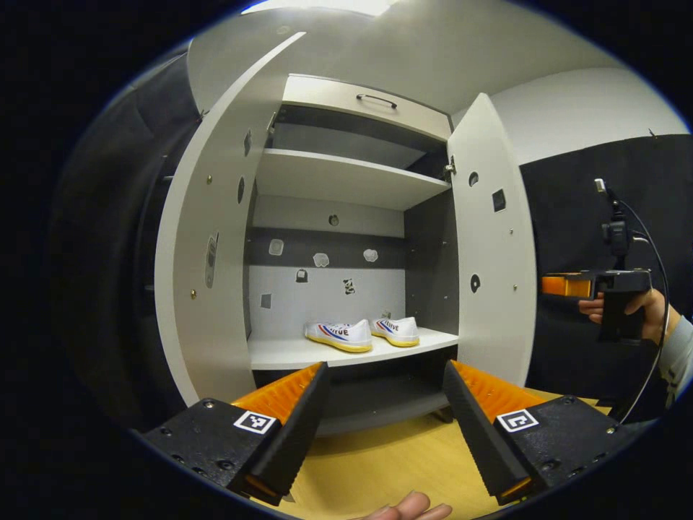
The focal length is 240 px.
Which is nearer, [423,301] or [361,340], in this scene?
[361,340]

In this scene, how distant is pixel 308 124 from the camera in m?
0.507

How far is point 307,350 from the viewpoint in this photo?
0.439 meters

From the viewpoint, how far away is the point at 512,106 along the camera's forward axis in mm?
996

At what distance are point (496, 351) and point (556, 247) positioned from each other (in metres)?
1.011

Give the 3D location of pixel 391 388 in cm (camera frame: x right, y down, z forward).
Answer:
(10.9, 40.1, 53.6)

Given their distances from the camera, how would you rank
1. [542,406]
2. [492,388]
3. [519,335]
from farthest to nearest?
[519,335]
[492,388]
[542,406]

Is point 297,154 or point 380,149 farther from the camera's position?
point 380,149

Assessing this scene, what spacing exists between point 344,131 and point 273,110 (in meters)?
0.245

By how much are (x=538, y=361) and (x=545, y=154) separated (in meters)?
1.372

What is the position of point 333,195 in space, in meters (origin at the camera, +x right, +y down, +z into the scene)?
(-0.041, -0.213, 0.651)

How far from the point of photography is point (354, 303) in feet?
2.295

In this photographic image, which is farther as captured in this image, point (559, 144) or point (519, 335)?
point (559, 144)

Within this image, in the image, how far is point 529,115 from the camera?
2.894 ft

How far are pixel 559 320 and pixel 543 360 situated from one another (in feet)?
0.882

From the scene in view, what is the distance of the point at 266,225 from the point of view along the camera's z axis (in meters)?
0.643

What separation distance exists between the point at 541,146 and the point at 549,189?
360mm

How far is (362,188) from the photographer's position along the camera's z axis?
1.971ft

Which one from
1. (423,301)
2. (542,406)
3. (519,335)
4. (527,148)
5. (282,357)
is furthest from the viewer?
(527,148)

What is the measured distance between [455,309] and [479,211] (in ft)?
0.886

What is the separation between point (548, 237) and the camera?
89.5 centimetres

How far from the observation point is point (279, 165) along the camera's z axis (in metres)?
0.462

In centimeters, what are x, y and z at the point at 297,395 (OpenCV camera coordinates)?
(-3.1, 8.5, 10.8)
